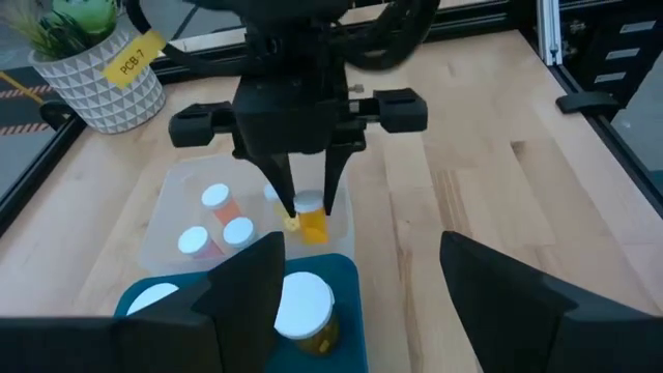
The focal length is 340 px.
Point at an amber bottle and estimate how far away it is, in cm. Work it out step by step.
Pixel: (314, 225)
Edge pixels: (298, 220), (324, 215)
Size in the image = sqrt((324 - 298)^2 + (220 - 215)^2) = 26 px
True size ≈ 2.2 cm
Depth = focal length * true size / size in the image = 340 * 2.2 / 26 = 28.8 cm
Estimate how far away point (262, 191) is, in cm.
38.8
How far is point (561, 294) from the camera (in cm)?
6.4
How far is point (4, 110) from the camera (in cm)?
253.3
